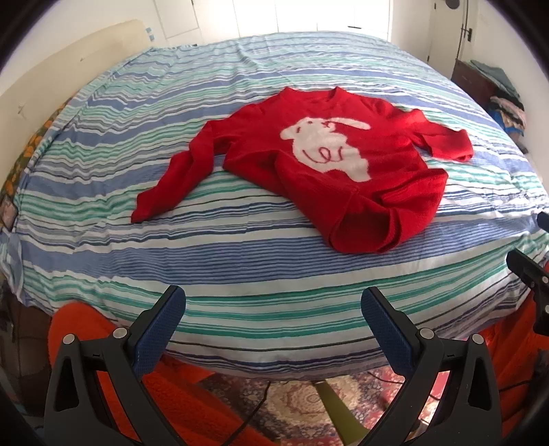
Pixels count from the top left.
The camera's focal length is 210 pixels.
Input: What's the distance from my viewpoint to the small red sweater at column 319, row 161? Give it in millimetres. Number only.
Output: 312
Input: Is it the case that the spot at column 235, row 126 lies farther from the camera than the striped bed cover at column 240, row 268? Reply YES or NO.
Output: YES.
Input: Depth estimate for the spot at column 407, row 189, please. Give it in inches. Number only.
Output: 9.8
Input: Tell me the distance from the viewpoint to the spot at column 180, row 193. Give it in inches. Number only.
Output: 11.9
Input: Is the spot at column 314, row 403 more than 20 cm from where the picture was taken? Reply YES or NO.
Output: YES.
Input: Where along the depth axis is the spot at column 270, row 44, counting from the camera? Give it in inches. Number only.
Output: 32.2
